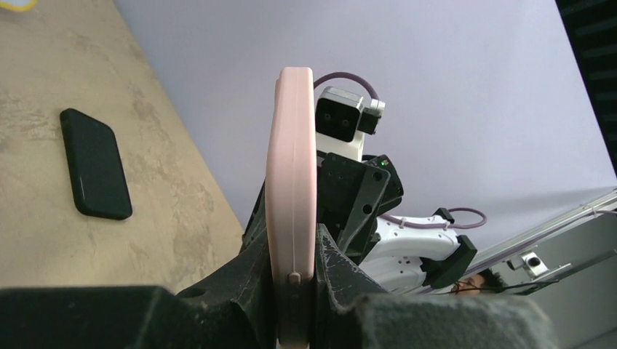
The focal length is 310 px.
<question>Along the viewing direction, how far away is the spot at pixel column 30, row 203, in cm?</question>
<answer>30.1 centimetres</answer>
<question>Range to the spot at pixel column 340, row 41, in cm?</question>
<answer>75.0 centimetres</answer>
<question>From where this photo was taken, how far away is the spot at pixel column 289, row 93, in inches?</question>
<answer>3.7 inches</answer>
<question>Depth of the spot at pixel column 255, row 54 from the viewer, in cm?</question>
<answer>75.7 centimetres</answer>
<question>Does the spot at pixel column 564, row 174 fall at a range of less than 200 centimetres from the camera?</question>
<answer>Yep</answer>
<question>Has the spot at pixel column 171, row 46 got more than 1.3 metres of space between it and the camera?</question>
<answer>Nope</answer>
